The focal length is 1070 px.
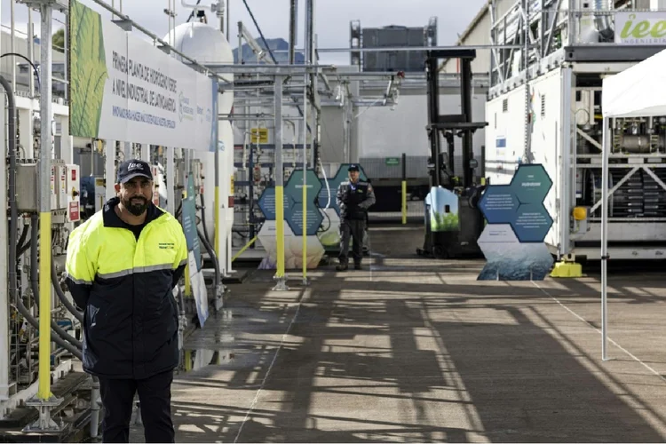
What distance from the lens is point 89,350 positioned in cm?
575

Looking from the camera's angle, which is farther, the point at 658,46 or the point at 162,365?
the point at 658,46

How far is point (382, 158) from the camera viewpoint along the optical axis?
3131 cm

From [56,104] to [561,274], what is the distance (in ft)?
31.2

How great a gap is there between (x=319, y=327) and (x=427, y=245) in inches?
351

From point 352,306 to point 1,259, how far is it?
712 centimetres

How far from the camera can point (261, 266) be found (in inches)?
749

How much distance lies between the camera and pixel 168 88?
10086mm

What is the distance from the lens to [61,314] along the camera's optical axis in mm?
9297

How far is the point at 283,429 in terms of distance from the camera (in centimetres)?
772

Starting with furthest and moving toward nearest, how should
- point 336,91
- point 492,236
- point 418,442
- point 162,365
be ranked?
point 336,91 > point 492,236 > point 418,442 > point 162,365

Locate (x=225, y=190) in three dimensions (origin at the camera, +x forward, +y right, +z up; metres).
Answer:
(17.11, -1.73, 0.51)

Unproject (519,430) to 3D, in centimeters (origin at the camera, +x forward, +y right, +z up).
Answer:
(755, 132, -148)

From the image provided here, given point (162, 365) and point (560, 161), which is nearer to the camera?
point (162, 365)

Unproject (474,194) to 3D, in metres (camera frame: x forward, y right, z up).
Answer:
(19.81, 2.63, 0.52)

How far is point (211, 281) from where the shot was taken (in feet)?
53.1

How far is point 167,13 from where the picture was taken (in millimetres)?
11898

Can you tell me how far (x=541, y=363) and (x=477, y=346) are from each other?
1103mm

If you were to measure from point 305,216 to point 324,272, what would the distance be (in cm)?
163

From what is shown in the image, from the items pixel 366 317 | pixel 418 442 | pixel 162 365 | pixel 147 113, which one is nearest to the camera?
pixel 162 365

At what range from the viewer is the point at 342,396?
8766mm

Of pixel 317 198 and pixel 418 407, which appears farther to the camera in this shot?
pixel 317 198

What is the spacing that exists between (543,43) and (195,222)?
29.1 feet
